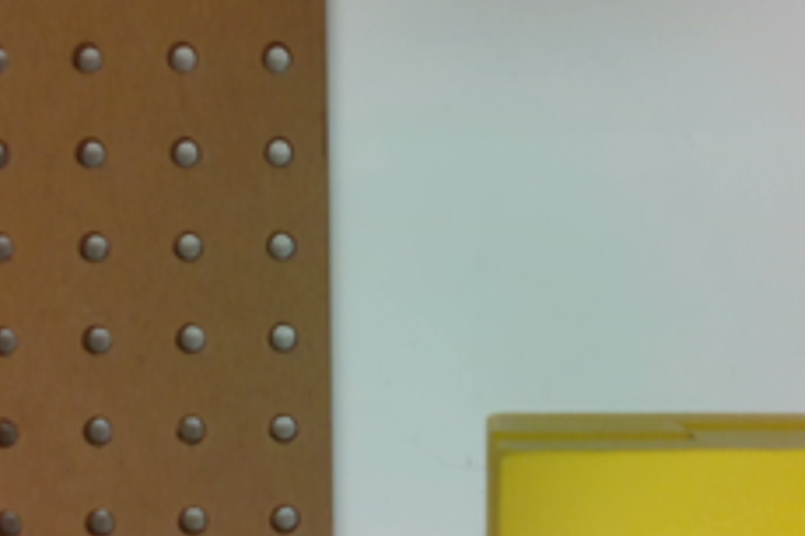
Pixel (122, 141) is 0.000 meters above the work surface.
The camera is 0.297 meters above the work surface.
